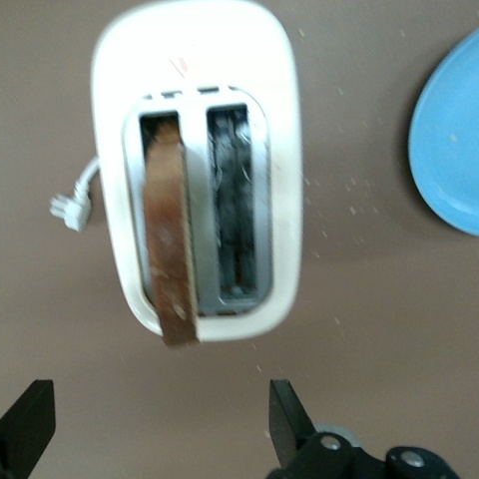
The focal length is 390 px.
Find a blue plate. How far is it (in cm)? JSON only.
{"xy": [457, 120], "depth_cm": 35.4}
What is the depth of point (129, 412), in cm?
50.9
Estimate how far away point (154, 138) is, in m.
0.25
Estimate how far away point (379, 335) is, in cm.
43.7
